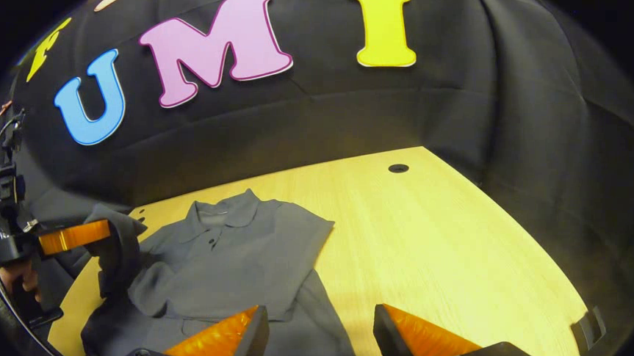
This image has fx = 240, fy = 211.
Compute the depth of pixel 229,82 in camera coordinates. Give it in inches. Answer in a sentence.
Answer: It's roughly 20.1 inches from the lens.
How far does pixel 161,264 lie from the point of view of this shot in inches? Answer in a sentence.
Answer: That's 14.4 inches.
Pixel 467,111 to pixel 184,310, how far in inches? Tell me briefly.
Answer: About 33.4 inches, straight-line.
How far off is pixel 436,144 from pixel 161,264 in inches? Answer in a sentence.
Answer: They're about 32.0 inches apart.
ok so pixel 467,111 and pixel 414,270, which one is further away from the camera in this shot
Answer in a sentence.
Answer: Pixel 467,111 is further away.
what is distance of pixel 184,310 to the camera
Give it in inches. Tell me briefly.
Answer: 9.8 inches from the camera.
